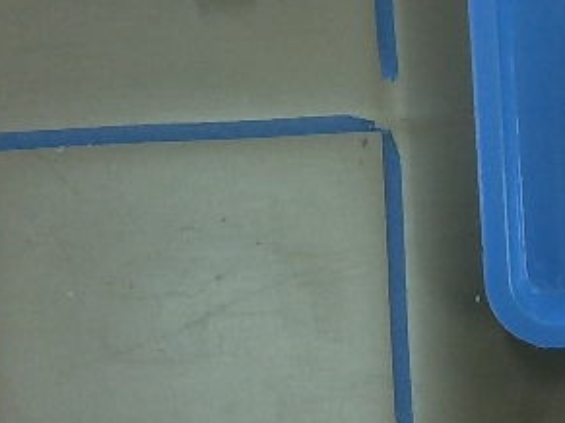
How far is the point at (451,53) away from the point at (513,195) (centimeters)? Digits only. 8.6
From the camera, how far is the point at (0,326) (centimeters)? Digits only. 54.9
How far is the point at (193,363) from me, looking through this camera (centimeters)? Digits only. 53.4
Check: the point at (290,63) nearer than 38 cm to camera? No
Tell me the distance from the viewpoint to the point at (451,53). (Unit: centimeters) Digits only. 48.7
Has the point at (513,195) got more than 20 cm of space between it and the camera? Yes
